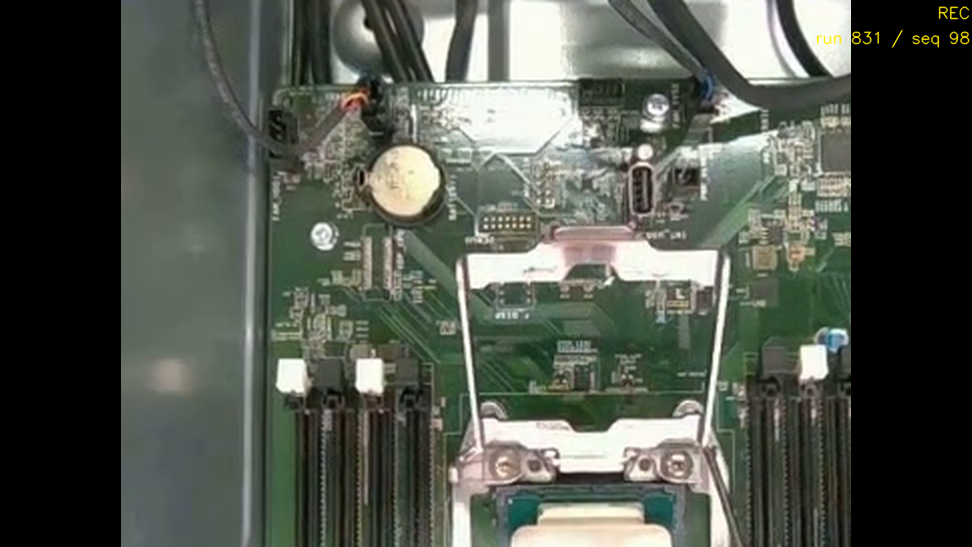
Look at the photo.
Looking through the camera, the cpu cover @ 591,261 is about 217mm away.
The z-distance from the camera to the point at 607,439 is 211mm.
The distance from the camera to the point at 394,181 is 226mm.
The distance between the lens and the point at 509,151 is 230mm.
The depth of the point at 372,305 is 227mm.
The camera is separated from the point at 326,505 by 219mm.
